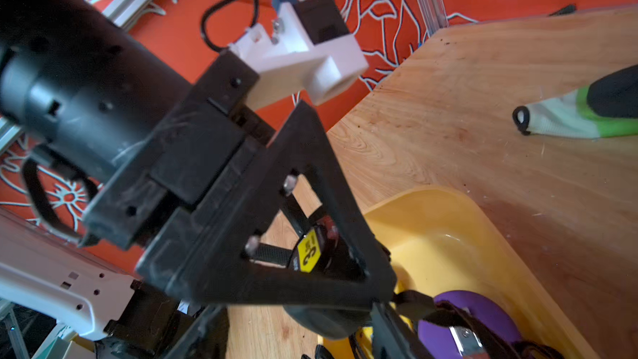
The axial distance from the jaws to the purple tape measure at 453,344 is 2.0in.
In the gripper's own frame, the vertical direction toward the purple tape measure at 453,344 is down.
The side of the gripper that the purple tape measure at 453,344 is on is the right.
